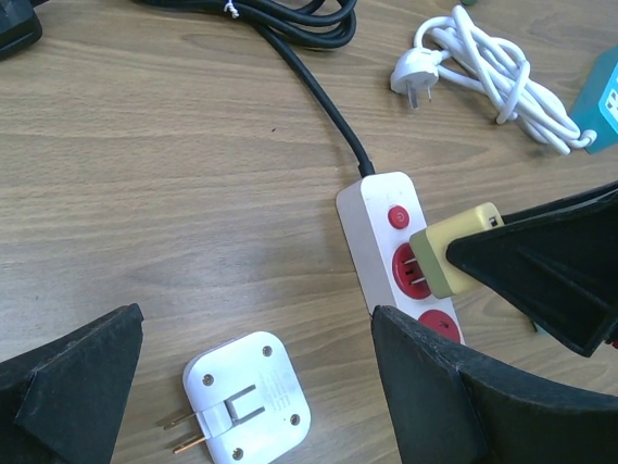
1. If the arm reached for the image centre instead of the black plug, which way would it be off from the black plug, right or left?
right
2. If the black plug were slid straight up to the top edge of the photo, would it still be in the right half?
no
